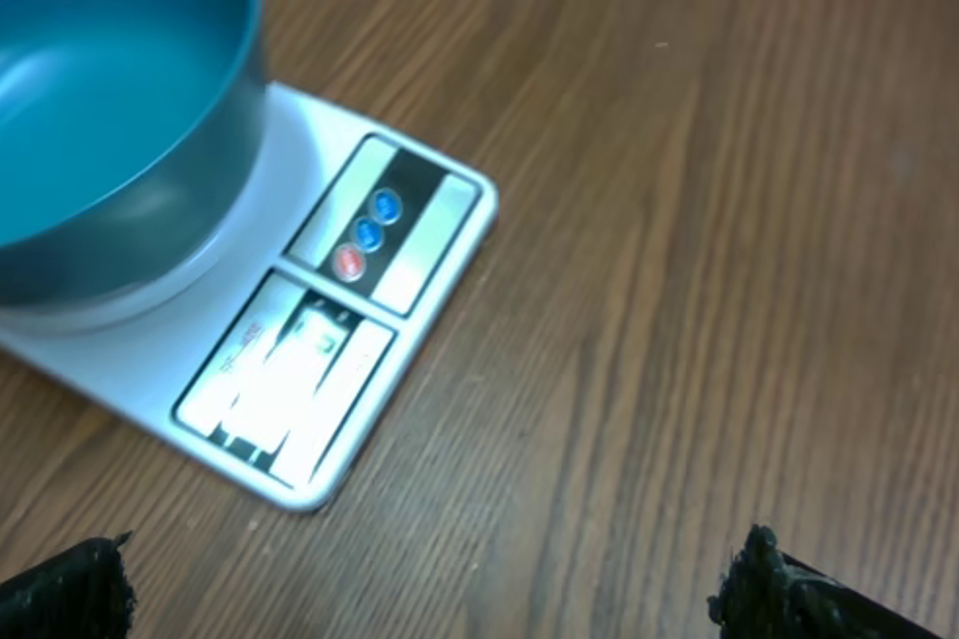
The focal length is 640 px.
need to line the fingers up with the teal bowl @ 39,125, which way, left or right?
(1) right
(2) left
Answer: (2) left
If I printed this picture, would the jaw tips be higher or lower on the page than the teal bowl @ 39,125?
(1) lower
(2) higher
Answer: (1) lower
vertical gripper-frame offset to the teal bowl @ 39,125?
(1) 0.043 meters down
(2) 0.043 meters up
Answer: (2) 0.043 meters up
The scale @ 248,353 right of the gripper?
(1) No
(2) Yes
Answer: (1) No
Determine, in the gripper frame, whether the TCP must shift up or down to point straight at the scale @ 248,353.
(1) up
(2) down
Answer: (2) down
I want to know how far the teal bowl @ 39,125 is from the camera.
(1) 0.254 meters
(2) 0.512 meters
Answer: (1) 0.254 meters
